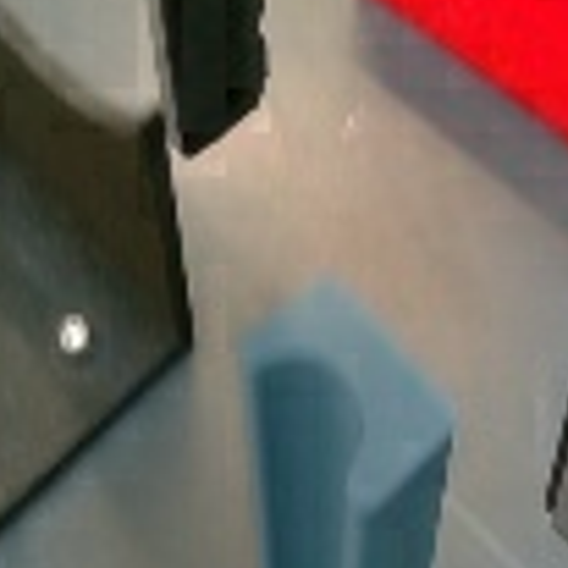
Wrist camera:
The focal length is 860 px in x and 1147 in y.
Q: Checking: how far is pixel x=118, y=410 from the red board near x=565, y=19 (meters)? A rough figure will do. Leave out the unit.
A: 0.19
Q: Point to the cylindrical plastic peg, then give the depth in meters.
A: can't see any cylindrical plastic peg
